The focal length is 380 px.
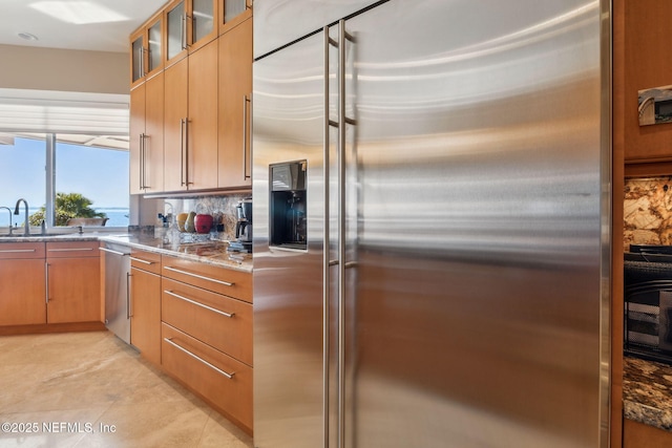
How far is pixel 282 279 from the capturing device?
154 centimetres

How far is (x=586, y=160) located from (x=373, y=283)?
0.67m

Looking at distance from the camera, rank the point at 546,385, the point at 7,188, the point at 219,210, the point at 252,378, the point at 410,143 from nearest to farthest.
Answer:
the point at 546,385
the point at 410,143
the point at 252,378
the point at 219,210
the point at 7,188

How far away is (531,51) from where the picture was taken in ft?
2.88

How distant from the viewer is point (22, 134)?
404cm

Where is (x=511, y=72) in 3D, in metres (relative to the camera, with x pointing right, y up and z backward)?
(0.43, 0.37, -0.91)

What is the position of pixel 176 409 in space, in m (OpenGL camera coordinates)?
(-0.93, -1.09, -2.20)

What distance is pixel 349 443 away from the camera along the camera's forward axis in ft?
4.23

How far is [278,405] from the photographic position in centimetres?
158

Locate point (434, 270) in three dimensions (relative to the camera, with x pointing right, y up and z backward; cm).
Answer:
(28, -13, -106)

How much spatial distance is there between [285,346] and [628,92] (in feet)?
4.54

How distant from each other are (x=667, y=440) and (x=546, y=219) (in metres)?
0.49

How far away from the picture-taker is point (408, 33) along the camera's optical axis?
1099mm

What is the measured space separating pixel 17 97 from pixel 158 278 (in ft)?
9.45

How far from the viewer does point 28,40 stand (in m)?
3.52

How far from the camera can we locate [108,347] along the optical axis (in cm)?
325

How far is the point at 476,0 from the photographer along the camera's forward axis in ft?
3.18

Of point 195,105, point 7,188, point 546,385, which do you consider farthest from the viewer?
point 7,188

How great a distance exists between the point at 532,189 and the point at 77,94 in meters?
4.42

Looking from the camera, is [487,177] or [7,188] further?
[7,188]

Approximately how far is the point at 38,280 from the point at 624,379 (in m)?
4.40

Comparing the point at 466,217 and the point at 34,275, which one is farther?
the point at 34,275
